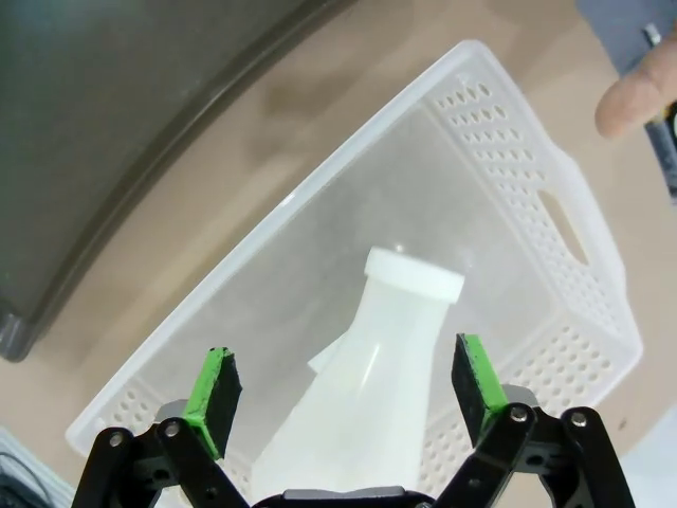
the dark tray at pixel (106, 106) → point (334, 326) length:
0.196 m
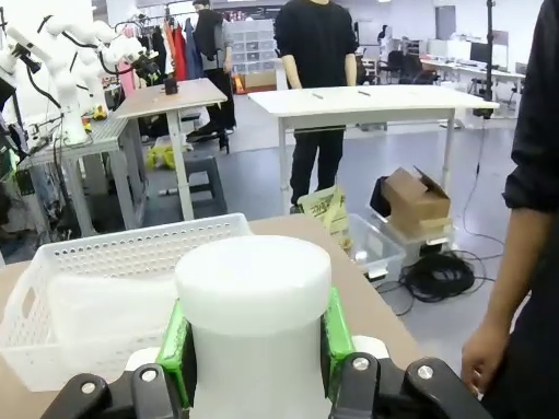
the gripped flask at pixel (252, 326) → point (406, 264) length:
2.000 m
